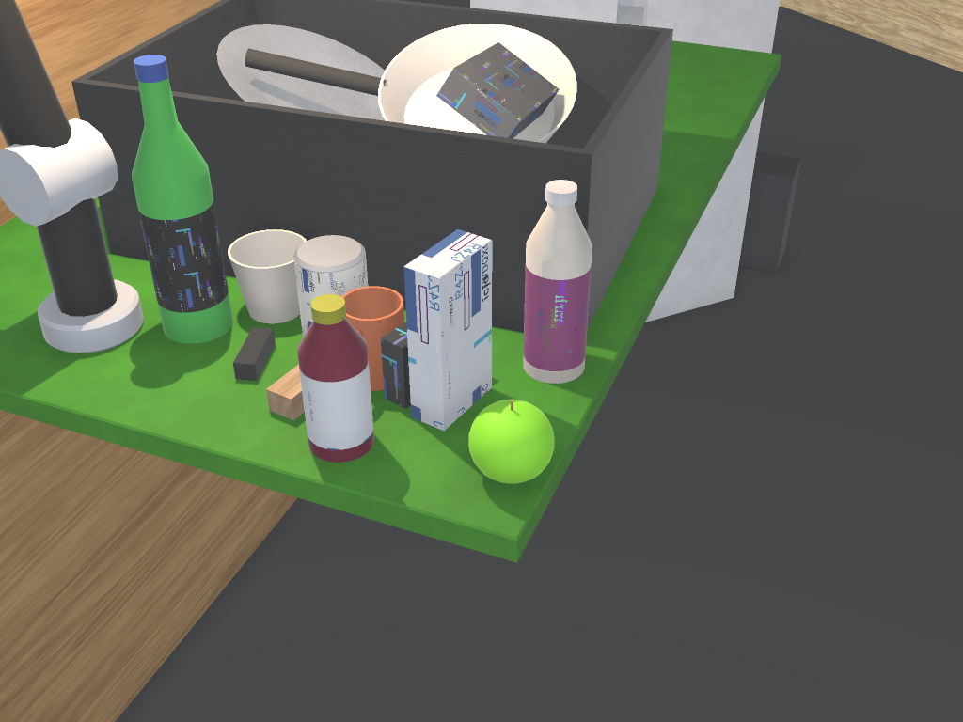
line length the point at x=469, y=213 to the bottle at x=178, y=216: 11.6in
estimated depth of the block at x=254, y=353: 43.8in
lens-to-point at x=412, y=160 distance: 43.7in
